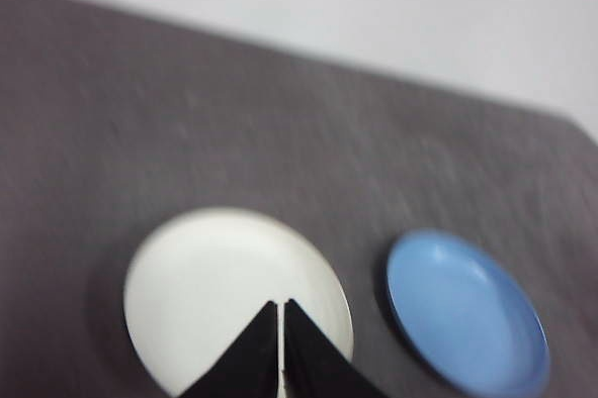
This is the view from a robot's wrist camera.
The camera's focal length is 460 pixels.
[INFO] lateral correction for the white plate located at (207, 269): left
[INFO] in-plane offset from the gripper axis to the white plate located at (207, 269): 7.1 cm left, 13.8 cm down
